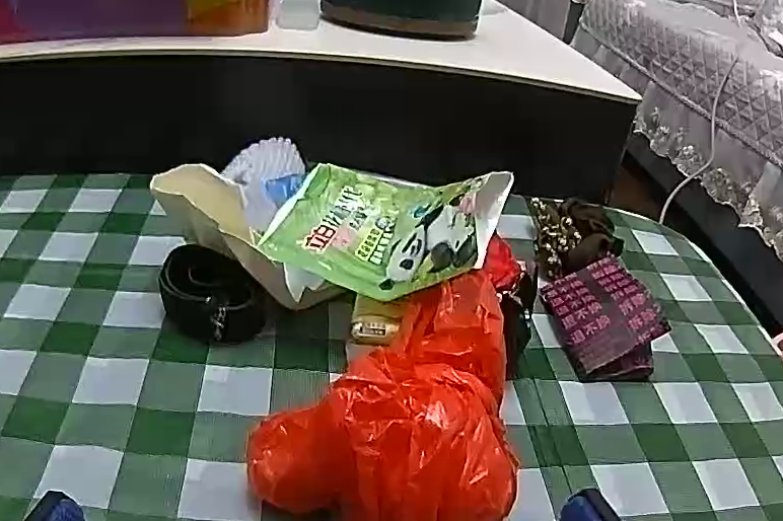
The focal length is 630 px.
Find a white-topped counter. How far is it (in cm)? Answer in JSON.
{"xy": [266, 57], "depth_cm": 40.3}
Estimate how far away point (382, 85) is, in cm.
41.6
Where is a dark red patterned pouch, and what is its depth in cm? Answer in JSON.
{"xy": [606, 315], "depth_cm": 31.5}
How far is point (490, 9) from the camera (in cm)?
68.9
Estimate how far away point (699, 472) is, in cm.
26.0
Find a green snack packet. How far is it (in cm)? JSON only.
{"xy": [387, 244], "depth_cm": 31.6}
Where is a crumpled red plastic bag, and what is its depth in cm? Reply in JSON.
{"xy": [398, 444], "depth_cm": 19.1}
